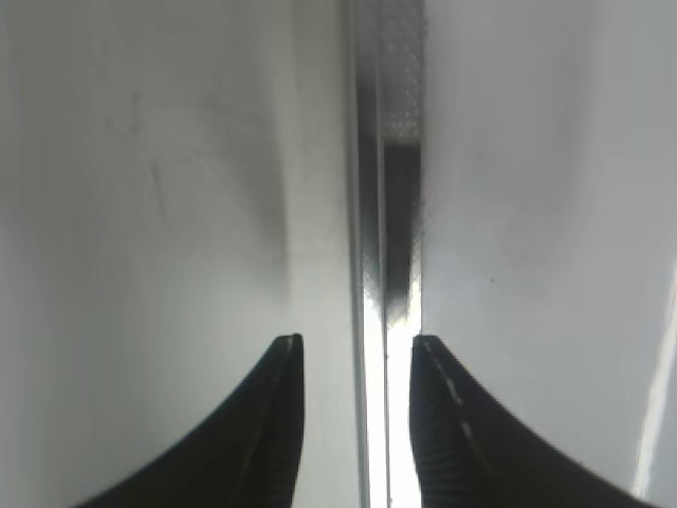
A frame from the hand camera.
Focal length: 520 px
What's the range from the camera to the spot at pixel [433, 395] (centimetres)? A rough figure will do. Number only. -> 9
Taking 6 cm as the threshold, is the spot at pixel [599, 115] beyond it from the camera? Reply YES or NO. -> YES
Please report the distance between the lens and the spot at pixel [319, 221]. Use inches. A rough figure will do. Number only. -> 6
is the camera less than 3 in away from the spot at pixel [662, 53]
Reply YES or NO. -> NO
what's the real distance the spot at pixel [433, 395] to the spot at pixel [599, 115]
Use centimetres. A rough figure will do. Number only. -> 8
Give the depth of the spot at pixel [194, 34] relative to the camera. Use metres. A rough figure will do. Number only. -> 0.12
